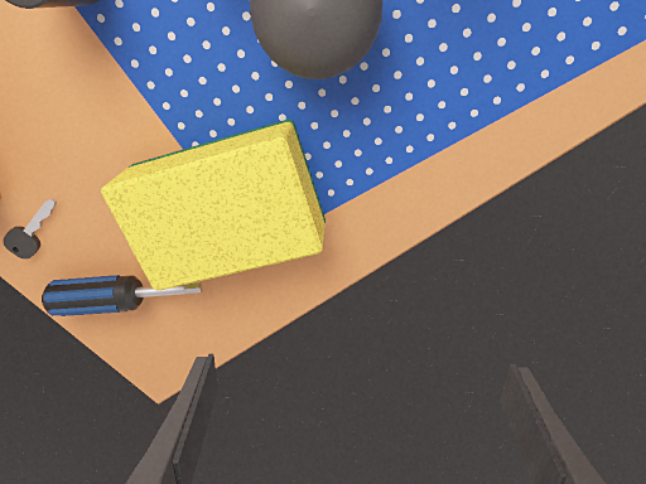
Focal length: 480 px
The camera's distance to the screwdriver at 102,295 comes out to 11.4 in.
The screwdriver at 102,295 and the key at 27,233 are 2.4 in apart.
From the lens, the ball at 316,33 is about 7.2 in away.
The sponge at 220,207 sits 9.4 in from the camera.
